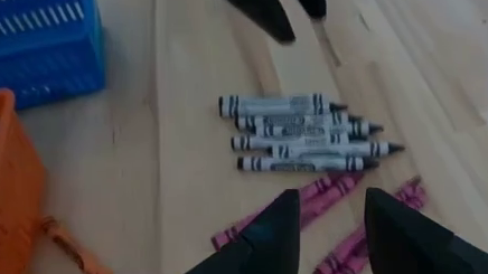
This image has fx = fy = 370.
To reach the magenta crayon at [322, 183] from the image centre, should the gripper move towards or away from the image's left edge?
Away from.
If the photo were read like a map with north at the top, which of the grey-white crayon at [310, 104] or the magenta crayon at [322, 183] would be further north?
The grey-white crayon.
